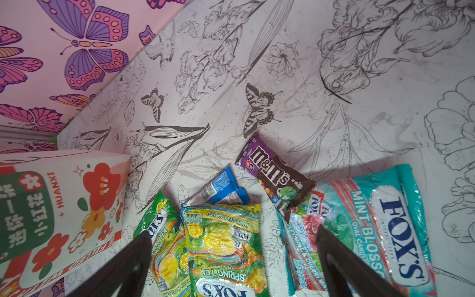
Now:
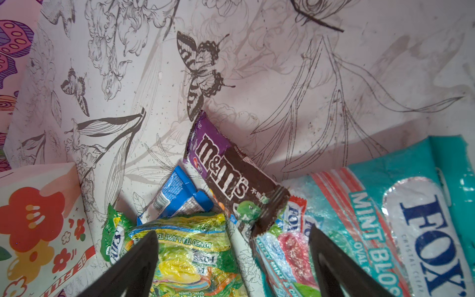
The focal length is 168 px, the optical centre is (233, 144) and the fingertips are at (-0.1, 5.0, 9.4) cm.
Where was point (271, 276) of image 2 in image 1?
[292, 249]
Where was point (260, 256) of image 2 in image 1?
[286, 233]
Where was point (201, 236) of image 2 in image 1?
[242, 217]
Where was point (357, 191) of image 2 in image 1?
[355, 190]
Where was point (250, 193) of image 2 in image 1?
[290, 182]
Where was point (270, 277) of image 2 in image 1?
[292, 251]
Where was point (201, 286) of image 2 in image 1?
[232, 260]
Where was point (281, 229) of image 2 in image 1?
[305, 211]
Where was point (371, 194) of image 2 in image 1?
[363, 192]
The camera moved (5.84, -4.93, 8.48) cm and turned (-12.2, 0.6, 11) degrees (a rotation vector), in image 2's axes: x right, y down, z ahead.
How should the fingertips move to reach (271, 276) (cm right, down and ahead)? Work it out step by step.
Same point in image 1: (292, 249)
Lens distortion: small
Corrected for the turn = (292, 249) rotated by (12.2, -0.6, -11) degrees = (299, 193)
Parallax in y = 193 - 276 = -83 px
Pixels from centre = 193 - 144 = 49 px
Depth = (focal length × move down - pixels from centre × move ahead) / parallax = (168 × (-4.93) - 49 × 8.48) / (-83) = (-828.24 - 415.52) / (-83) = -1243.76 / (-83) = 15.0 cm
Right of the camera ≈ 3.4 cm
Down from the camera ≈ 11.1 cm
From the fingertips = (right, down, depth) - fingertips = (3.4, 11.1, 15.0) - (-0.1, 5.0, 9.4) = (3.5, 6.1, 5.6) cm
Would closing now pinch that exact spot? no
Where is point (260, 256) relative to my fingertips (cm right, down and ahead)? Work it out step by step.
Same point in image 1: (286, 233)
Lens distortion: small
Corrected for the turn = (286, 233) rotated by (12.2, -0.6, -11) degrees = (292, 181)
Parallax in y = 181 - 256 = -75 px
Pixels from centre = 181 - 144 = 37 px
Depth = (focal length × move down - pixels from centre × move ahead) / parallax = (168 × (-4.93) - 37 × 8.48) / (-75) = (-828.24 - 313.76) / (-75) = -1142 / (-75) = 15.2 cm
Right of the camera ≈ 2.5 cm
Down from the camera ≈ 9.5 cm
From the fingertips = (right, down, depth) - fingertips = (2.5, 9.5, 15.2) - (-0.1, 5.0, 9.4) = (2.6, 4.5, 5.8) cm
Would closing now pinch that exact spot? no
